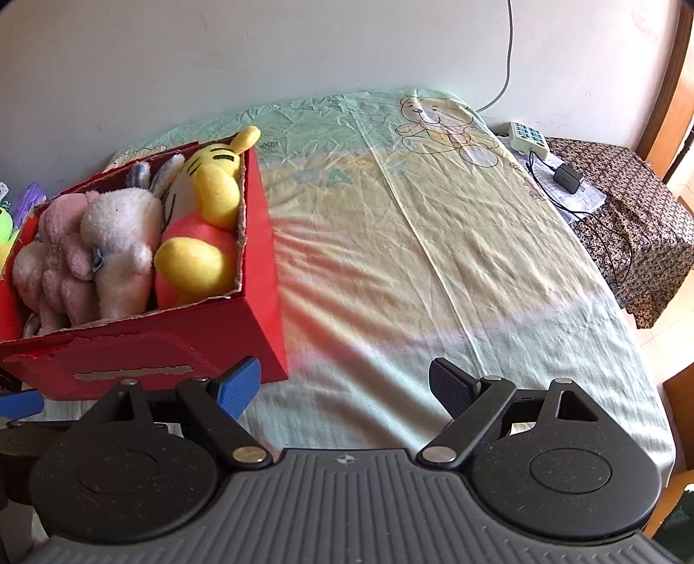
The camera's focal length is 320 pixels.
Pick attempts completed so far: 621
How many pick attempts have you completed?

621 pick attempts.

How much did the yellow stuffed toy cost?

I can't tell its price from a photo.

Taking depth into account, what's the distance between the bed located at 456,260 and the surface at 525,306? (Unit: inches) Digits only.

3.6

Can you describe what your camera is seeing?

Beyond my black gripper is a cloth-covered surface with a red box of stuffed toys on its left side, and a patterned cloth with a black adapter and cables on it lies to the right.

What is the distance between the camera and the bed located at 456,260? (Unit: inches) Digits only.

13.4

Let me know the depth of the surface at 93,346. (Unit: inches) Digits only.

6.5

